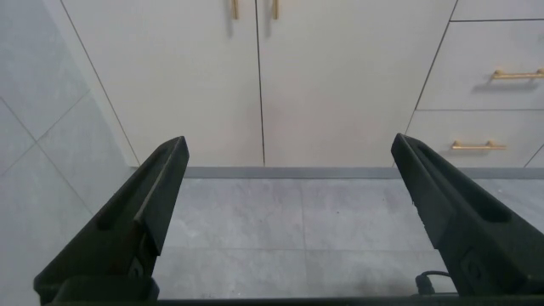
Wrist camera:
[request] What distance is the spot at pixel (325, 67) from the camera at?
[reply] 67.1 centimeters
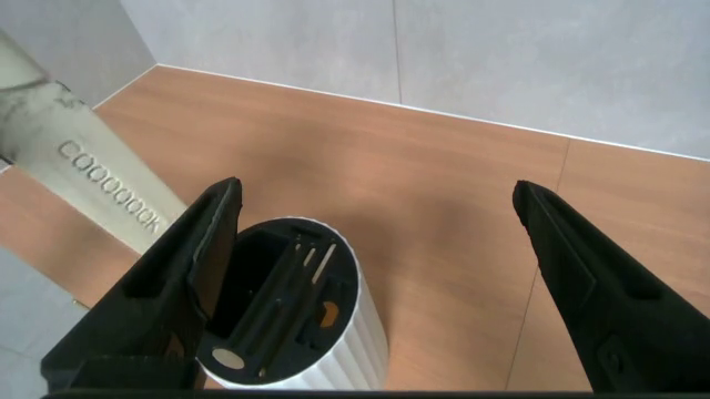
[request] What distance is the spot at pixel (92, 60) from the camera at?
[reply] 92.4 centimeters
